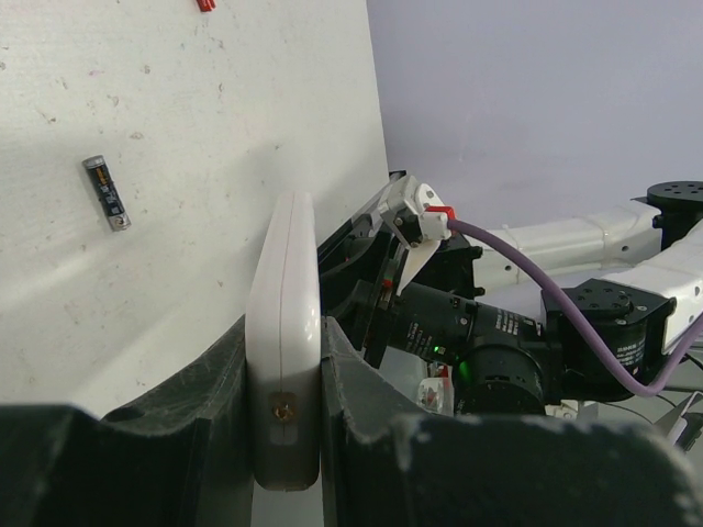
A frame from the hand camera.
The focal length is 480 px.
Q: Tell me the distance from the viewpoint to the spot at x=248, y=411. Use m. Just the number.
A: 0.07
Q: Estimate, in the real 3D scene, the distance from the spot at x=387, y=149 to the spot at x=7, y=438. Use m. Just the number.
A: 0.82
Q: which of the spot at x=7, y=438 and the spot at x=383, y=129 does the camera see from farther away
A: spot at x=383, y=129
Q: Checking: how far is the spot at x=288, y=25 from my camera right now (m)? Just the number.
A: 0.46
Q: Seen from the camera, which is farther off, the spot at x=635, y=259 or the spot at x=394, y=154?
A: spot at x=394, y=154
